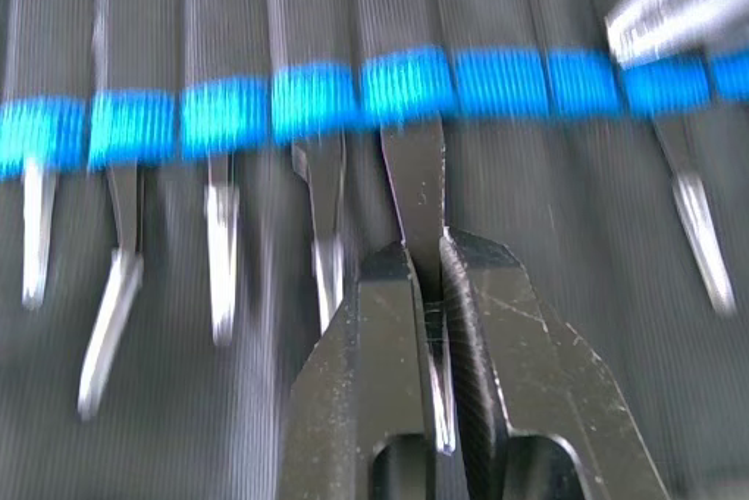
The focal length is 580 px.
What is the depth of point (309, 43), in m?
0.115
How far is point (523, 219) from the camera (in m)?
0.111
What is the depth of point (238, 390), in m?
0.105
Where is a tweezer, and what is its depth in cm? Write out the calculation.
Location: (127, 269)
Endpoints: (102, 395), (132, 165)
Apparent size = √((132 - 102)² + (395 - 165)²) = 232 px
Real size ≈ 4.3 cm
Distance = focal length · real size / apparent size = 580 · 4.3 / 232 = 10.8 cm
